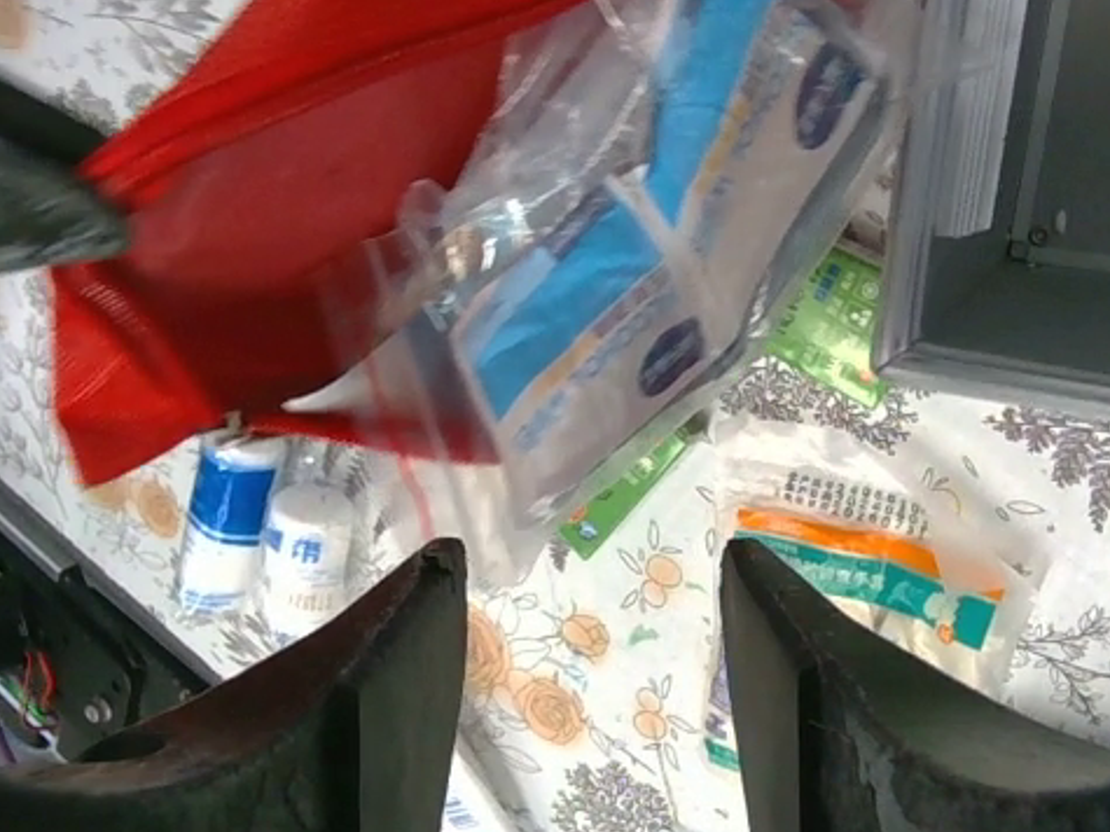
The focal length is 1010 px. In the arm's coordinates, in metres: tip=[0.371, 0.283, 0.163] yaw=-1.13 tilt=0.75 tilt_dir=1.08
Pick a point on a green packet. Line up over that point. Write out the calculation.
Green packet: pixel (819, 340)
Where the gripper would land: (858, 373)
Error right in the image ≈ -0.011 m
Error up in the image ≈ 0.007 m
Image right, in the arm's axes = (cos(yaw), sin(yaw)) = (cos(-1.13), sin(-1.13)) = (0.427, -0.904)
Image up, in the arm's axes = (-sin(yaw), cos(yaw)) = (0.904, 0.427)
Move = error right * image right + error up * image up = -0.011 * (0.427, -0.904) + 0.007 * (0.904, 0.427) = (0.002, 0.013) m
Target = tip + move = (0.371, 0.283) + (0.002, 0.013) = (0.373, 0.296) m
Distance to move = sqrt(0.002^2 + 0.013^2) = 0.013 m
Lined up before the move (within 0.02 m)? 0.013 < 0.02, so yes
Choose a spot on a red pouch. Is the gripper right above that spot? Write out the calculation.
Red pouch: pixel (220, 335)
Where the gripper would land: (858, 373)
Error right in the image ≈ -0.071 m
Error up in the image ≈ 0.028 m
Image right, in the arm's axes = (cos(yaw), sin(yaw)) = (cos(-1.13), sin(-1.13)) = (0.427, -0.904)
Image up, in the arm's axes = (-sin(yaw), cos(yaw)) = (0.904, 0.427)
Move = error right * image right + error up * image up = -0.071 * (0.427, -0.904) + 0.028 * (0.904, 0.427) = (-0.005, 0.076) m
Target = tip + move = (0.371, 0.283) + (-0.005, 0.076) = (0.366, 0.359) m
Distance to move = sqrt((-0.005)^2 + 0.076^2) = 0.076 m
Lined up (within 0.02 m)? 0.076 >= 0.02, so no
